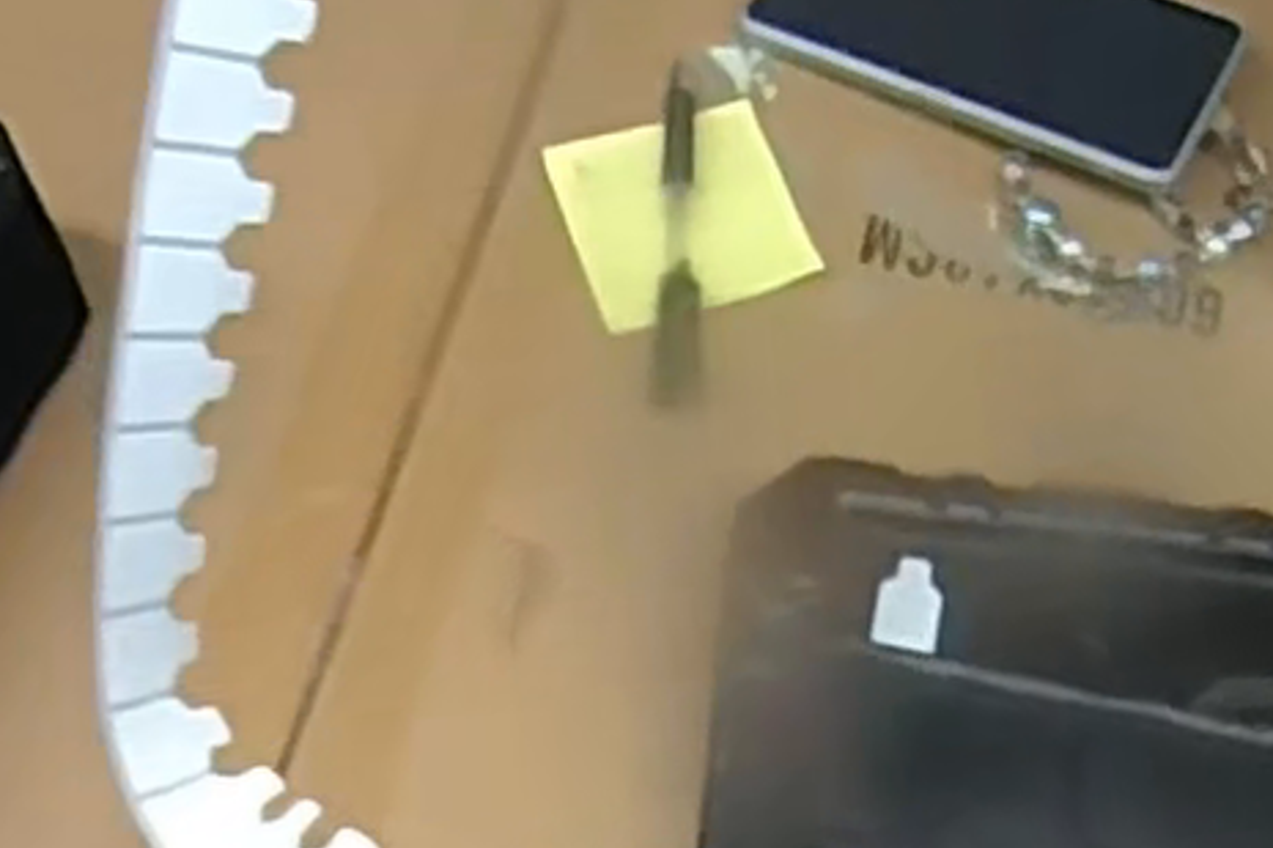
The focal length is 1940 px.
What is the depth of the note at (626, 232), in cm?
66.0
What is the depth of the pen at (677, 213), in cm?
65.8
